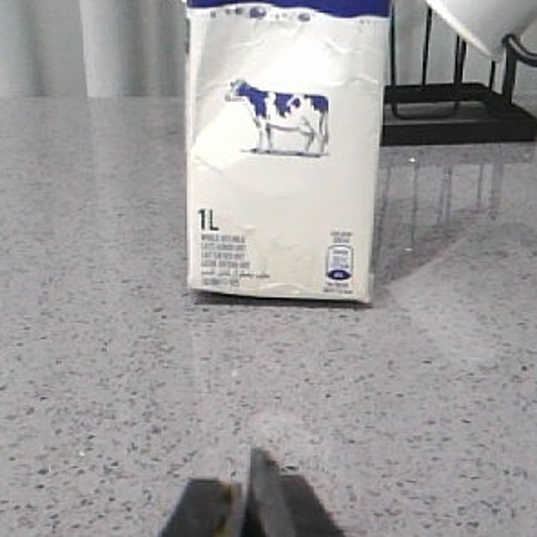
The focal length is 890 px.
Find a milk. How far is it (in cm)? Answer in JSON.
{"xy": [287, 8], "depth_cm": 31.3}
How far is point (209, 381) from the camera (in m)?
0.307
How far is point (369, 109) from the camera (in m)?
0.323
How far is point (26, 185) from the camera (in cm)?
52.4
